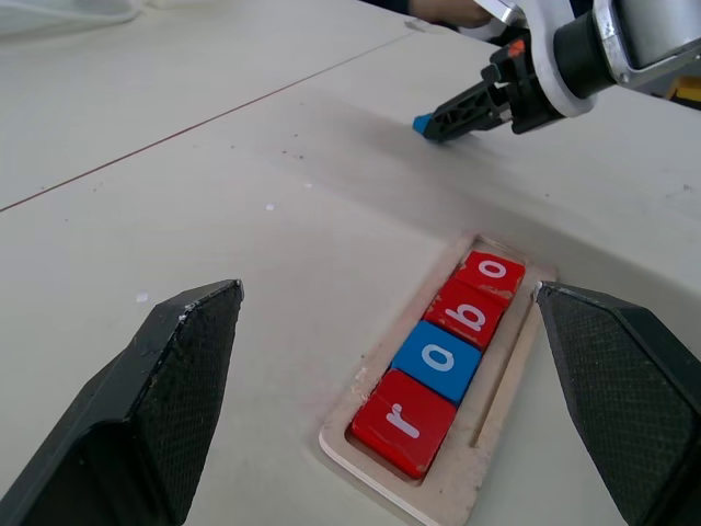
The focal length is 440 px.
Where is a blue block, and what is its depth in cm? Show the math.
Pixel: (436, 358)
Edges: (405, 341), (470, 379)
Apparent span = √((470 - 405)² + (379 - 341)²) = 75 px
Physical span ≈ 3.1 cm
Depth = focal length × physical span / apparent span = 440 × 3.1 / 75 = 18.2 cm
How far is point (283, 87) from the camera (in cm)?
36.6
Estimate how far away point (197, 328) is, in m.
0.077
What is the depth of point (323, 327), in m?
0.195
